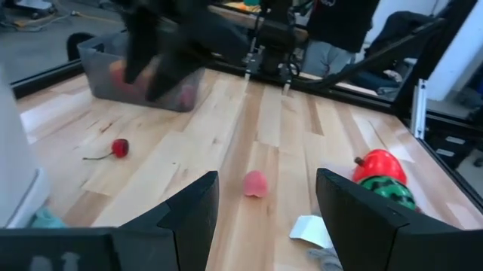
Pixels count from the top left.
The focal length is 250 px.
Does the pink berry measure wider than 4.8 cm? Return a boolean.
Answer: false
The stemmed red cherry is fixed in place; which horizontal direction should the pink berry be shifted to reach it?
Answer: left
